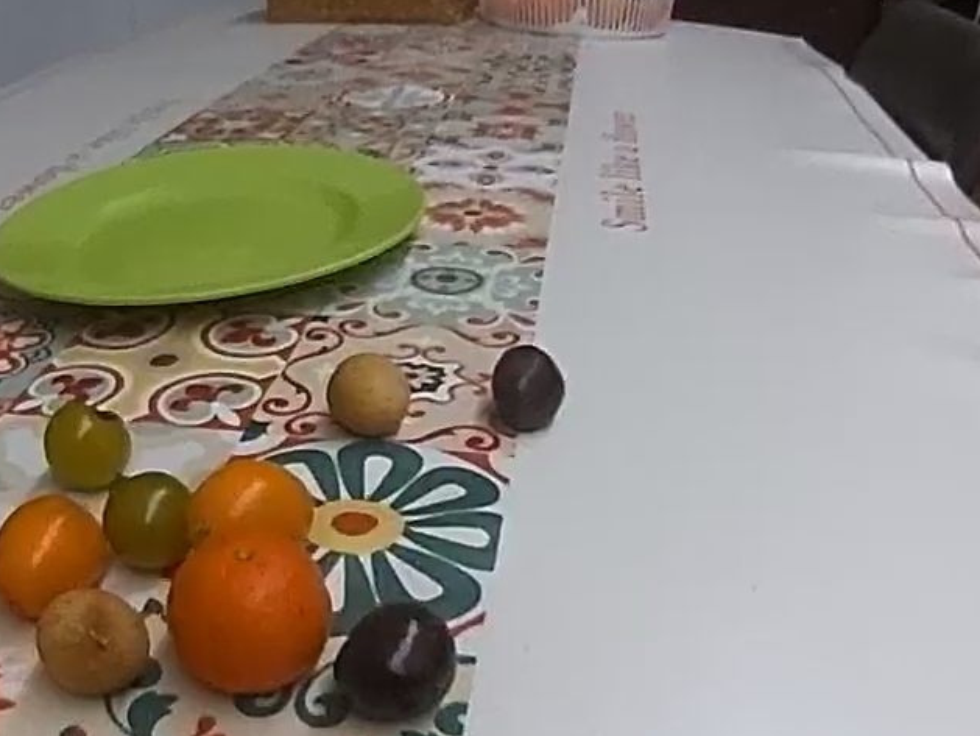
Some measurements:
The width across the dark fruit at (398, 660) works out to 2.8 cm.
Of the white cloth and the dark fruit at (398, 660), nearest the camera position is the dark fruit.
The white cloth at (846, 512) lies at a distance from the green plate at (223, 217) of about 35.2 cm.
